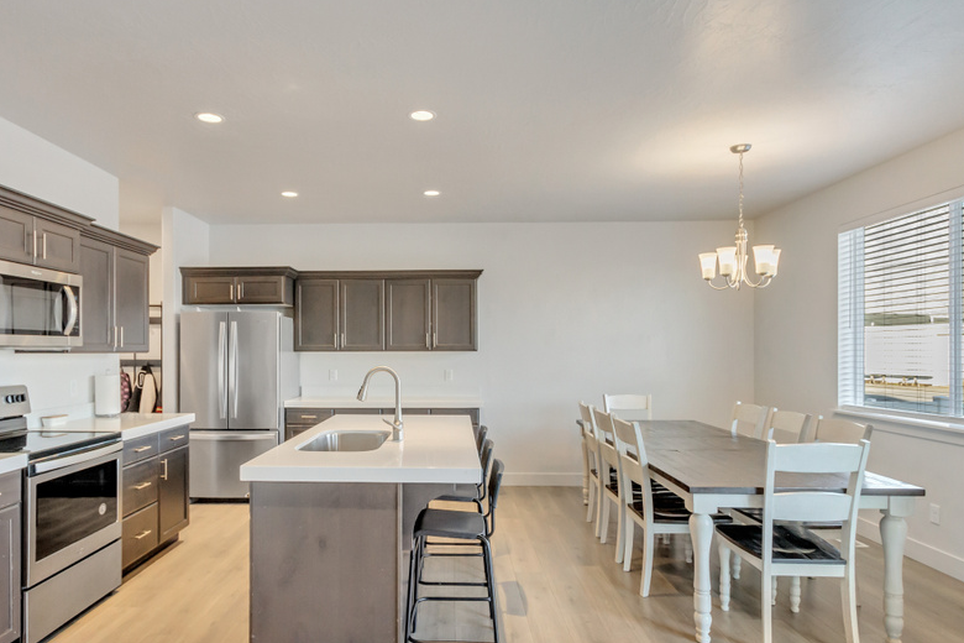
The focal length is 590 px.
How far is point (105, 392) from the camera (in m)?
3.881
